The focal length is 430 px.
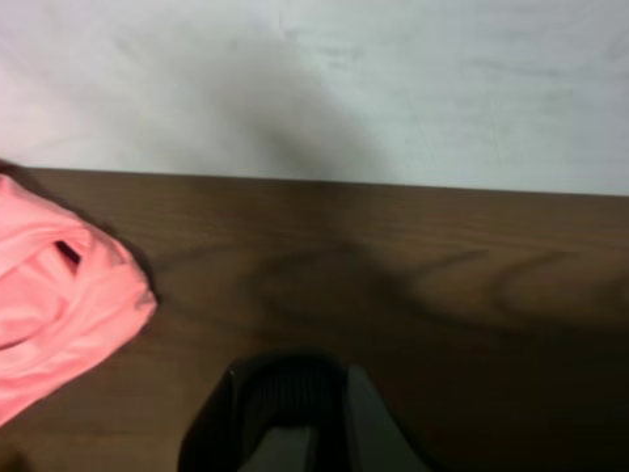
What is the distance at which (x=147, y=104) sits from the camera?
30.4 centimetres

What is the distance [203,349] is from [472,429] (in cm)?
20.5

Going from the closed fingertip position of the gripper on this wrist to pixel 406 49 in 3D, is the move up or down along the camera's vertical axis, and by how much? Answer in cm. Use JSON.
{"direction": "up", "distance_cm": 15.1}

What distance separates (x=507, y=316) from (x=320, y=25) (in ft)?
0.872

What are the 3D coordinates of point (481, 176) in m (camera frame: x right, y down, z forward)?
(0.153, -0.055, 0.385)

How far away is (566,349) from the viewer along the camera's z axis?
34.0 cm

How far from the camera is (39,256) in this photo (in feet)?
1.034

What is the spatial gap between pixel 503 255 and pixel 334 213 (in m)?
0.155

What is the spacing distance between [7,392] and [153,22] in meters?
0.255

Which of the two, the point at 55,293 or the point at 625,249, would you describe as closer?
the point at 55,293

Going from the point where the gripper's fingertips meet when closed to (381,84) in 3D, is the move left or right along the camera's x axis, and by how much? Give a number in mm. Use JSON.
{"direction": "right", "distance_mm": 45}

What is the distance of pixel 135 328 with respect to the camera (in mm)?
308

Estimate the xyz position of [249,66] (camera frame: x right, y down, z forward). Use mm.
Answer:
(-42, -109, 275)

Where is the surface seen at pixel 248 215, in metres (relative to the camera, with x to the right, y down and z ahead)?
(-0.057, -0.018, 0.368)

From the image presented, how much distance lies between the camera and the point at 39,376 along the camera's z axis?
11.36 inches

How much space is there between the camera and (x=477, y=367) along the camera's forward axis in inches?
12.86

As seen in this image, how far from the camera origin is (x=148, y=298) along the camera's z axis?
315mm

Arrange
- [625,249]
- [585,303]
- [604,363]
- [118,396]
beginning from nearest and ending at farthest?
[118,396] → [604,363] → [585,303] → [625,249]

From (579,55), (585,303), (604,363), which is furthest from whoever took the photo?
(585,303)

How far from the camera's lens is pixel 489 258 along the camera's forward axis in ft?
1.218

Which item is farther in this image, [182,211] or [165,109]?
[182,211]

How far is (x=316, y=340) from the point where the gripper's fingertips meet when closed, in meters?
0.233

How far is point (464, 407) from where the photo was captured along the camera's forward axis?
12.30 inches

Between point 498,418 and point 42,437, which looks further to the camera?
point 498,418

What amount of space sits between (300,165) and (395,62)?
126mm

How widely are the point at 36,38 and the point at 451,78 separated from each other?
0.856 feet

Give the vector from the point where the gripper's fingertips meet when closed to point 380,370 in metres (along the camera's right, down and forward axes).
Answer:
(0.049, 0.067, 0.224)
